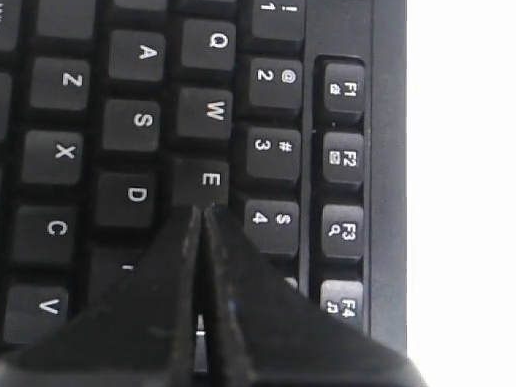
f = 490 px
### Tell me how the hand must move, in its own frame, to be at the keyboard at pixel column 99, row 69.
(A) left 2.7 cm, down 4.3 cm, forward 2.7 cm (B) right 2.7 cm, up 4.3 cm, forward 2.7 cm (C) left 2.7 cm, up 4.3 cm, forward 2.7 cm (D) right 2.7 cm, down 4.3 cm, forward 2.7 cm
(C) left 2.7 cm, up 4.3 cm, forward 2.7 cm

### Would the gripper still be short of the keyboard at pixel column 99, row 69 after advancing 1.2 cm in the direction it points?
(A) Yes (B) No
(A) Yes

